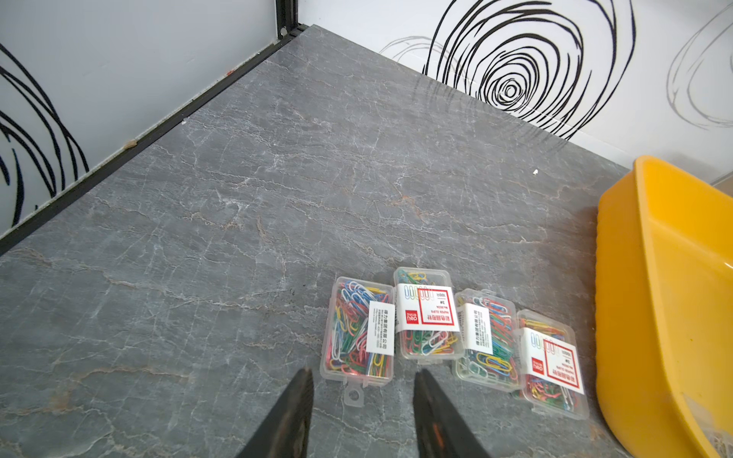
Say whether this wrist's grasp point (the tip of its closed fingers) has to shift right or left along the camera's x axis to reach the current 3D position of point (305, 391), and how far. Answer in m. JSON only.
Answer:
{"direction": "left", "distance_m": 0.019}

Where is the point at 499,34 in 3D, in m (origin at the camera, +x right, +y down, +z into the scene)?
(0.226, -0.309, 0.428)

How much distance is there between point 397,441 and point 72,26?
0.43 metres

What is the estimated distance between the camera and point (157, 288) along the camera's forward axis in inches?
7.74

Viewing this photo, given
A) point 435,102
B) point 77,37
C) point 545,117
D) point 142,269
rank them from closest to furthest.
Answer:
point 142,269
point 77,37
point 435,102
point 545,117

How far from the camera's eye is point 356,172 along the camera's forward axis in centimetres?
30.4

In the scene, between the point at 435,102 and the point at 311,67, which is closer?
the point at 311,67

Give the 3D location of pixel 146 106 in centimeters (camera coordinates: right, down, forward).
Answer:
(-26.7, -14.4, 31.5)

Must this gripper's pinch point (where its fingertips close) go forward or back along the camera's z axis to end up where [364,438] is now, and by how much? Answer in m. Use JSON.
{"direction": "forward", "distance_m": 0.083}

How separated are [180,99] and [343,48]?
0.27 meters

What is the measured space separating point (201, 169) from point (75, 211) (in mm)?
98

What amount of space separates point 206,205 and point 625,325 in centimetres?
39.6

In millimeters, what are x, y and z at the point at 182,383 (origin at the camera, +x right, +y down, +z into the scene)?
(-122, 95, 171)

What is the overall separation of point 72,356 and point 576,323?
16.60 inches

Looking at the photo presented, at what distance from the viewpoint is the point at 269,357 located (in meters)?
0.19

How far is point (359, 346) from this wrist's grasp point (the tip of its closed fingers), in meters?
0.09

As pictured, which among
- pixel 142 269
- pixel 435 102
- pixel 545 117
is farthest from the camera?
pixel 545 117

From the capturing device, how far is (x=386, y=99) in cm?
39.8

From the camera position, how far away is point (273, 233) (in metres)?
0.24

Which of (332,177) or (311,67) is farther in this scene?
(311,67)

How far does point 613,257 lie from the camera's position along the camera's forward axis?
0.28 meters

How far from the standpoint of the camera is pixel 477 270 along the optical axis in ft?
0.89

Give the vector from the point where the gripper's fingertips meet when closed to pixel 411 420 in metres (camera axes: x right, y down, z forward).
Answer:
(0.035, 0.081, 0.094)

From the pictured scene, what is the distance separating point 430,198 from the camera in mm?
310

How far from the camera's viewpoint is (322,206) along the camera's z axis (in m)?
0.27

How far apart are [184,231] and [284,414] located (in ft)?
0.69

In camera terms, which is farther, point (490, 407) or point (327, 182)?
point (327, 182)
